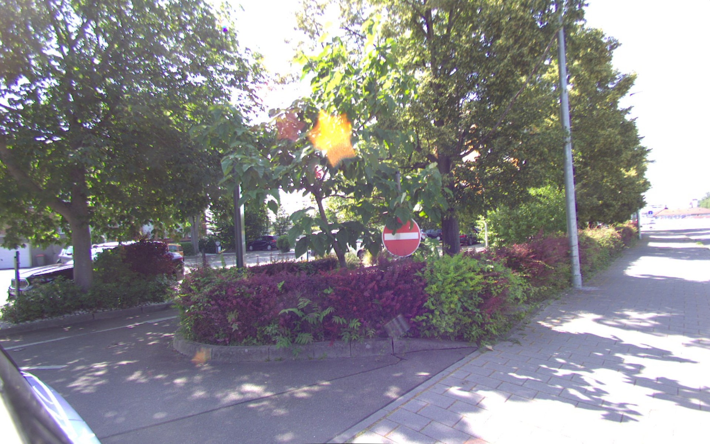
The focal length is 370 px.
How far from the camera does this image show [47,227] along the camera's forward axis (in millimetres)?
9978

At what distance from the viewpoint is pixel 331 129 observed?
5.42m

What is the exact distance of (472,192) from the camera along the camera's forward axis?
8231 millimetres

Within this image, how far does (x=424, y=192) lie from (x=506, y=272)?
157cm

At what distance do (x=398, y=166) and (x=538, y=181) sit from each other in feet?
12.6

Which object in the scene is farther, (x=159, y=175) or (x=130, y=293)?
(x=130, y=293)

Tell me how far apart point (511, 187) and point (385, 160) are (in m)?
3.72

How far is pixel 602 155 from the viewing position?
17066 mm

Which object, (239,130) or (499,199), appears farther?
(499,199)

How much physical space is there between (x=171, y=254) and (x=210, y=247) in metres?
26.2

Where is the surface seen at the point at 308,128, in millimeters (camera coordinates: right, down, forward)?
(-560, -1220, 5028)

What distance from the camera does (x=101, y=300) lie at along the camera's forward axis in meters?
8.80

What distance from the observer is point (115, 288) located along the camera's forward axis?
358 inches

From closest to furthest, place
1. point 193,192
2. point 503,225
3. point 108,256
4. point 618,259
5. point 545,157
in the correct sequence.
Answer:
point 545,157 → point 193,192 → point 108,256 → point 618,259 → point 503,225

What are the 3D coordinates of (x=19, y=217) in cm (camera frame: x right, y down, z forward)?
(-789, -8, 882)

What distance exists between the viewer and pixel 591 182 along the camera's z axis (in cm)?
1663

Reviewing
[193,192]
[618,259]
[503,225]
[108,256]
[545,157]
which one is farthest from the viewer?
[503,225]

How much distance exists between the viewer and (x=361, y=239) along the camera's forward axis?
19.7 ft

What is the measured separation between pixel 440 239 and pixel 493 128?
11.3 feet

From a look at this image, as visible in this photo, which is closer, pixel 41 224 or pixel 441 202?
pixel 441 202

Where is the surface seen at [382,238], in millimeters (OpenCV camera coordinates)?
(454, 227, 5012)

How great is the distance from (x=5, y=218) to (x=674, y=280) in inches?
613

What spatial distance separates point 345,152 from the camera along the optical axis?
4.56m
